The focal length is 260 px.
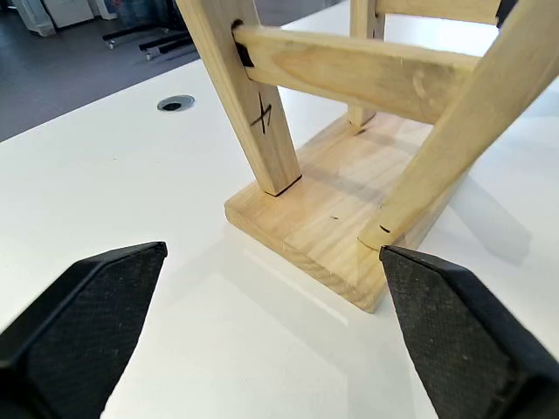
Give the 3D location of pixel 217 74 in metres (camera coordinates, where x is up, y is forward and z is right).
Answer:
(0.089, 0.153, -0.035)

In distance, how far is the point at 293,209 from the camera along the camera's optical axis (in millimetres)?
212

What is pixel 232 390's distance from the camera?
152 millimetres

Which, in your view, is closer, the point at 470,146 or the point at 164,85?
the point at 470,146

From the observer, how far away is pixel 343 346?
16.2 centimetres

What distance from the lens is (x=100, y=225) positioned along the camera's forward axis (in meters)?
0.244

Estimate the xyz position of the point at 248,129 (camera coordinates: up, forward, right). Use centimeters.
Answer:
(6.6, 17.6, -2.1)

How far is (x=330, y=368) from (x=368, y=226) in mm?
88

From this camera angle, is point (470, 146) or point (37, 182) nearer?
point (470, 146)

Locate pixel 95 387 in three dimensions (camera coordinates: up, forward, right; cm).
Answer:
(-3.7, 6.2, -4.3)

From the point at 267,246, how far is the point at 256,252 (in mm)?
10

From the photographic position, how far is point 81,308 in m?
0.058

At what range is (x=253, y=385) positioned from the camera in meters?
0.152

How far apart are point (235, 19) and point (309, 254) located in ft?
0.463

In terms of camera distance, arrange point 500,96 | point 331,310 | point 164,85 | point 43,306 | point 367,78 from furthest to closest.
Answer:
point 164,85 > point 331,310 > point 367,78 > point 500,96 > point 43,306

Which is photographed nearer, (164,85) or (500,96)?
(500,96)

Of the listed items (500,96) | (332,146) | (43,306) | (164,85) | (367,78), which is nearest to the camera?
(43,306)

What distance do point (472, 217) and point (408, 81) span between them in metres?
0.173

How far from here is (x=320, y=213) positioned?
20.6 cm

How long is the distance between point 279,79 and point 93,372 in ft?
0.483

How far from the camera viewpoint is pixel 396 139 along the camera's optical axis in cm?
26.4

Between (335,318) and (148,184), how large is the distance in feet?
0.752

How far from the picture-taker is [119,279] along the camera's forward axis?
7.1cm
